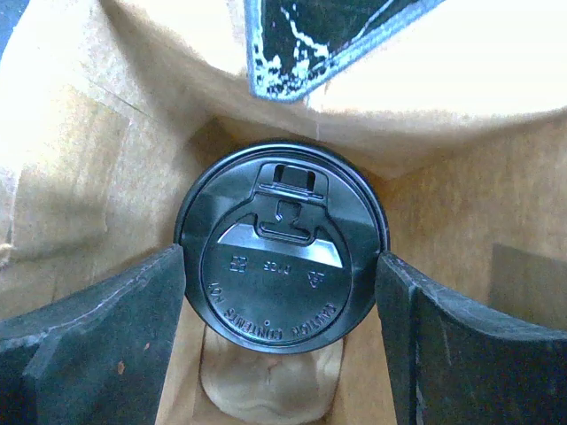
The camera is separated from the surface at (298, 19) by 3.2 in.
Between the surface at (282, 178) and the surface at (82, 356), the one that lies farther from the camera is the surface at (282, 178).
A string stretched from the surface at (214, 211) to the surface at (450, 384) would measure 3.8 in.
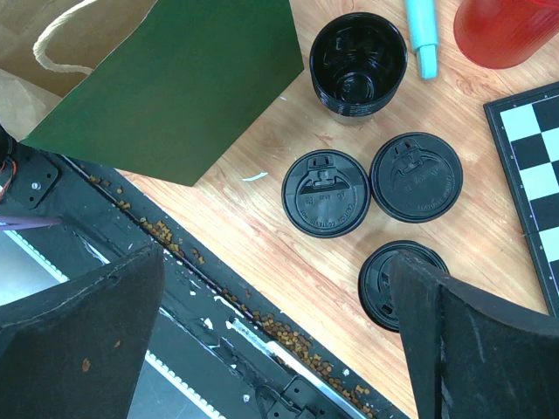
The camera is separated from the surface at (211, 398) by 18.9 in.
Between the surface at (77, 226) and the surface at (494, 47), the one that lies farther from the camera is the surface at (77, 226).
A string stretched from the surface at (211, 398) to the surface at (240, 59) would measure 16.0 in.
